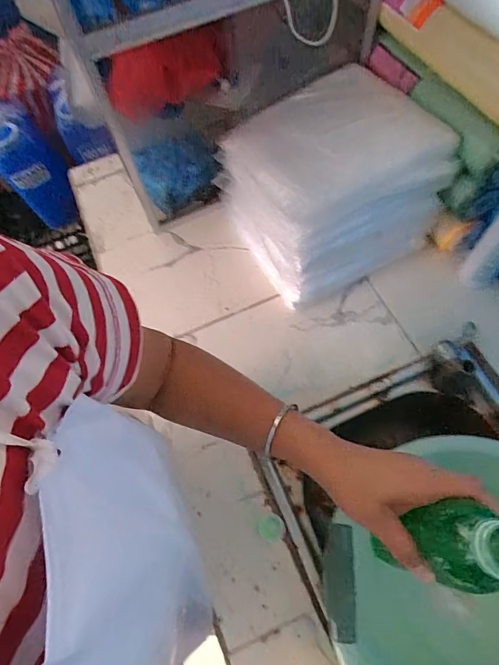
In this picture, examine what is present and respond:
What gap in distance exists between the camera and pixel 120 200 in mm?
784

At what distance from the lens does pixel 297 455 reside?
1.121 ft

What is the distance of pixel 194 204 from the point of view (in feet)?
2.35

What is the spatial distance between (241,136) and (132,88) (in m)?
0.21

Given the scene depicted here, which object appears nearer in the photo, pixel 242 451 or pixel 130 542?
pixel 130 542

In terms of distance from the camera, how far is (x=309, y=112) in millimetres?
567

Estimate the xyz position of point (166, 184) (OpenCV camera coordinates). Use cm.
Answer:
(-15.2, -27.1, 71.2)

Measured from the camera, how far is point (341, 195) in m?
0.46

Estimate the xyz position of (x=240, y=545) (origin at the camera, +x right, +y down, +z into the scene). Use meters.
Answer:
(-0.012, 0.266, 0.484)

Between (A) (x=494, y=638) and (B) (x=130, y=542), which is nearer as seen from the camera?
(B) (x=130, y=542)

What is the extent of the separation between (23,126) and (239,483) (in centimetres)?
153.4

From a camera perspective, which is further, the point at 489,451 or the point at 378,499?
the point at 489,451

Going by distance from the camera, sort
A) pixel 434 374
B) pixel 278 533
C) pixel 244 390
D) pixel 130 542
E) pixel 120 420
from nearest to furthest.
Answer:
pixel 130 542 < pixel 120 420 < pixel 244 390 < pixel 278 533 < pixel 434 374

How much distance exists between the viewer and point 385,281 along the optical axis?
25.05 inches

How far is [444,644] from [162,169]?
2.761ft

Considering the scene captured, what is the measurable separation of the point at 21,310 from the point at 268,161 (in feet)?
1.39

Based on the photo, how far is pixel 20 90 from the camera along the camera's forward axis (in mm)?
1591

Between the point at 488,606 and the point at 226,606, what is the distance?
0.34m

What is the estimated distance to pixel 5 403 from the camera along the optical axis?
19.6cm

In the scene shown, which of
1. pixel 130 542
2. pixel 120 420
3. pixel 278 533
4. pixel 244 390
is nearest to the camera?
pixel 130 542

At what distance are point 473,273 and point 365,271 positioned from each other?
6.25 inches

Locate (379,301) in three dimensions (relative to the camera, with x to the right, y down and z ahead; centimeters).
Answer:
(20.9, -5.0, 62.4)

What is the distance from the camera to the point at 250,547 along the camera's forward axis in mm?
482
